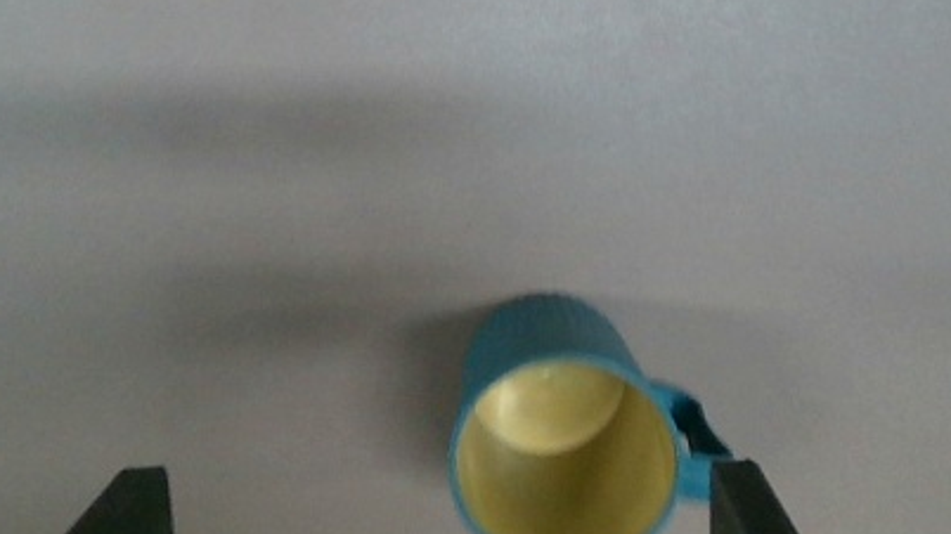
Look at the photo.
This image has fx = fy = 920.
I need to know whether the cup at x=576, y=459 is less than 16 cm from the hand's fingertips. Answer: no
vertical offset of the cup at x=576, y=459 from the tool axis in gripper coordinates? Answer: down 10.5 cm
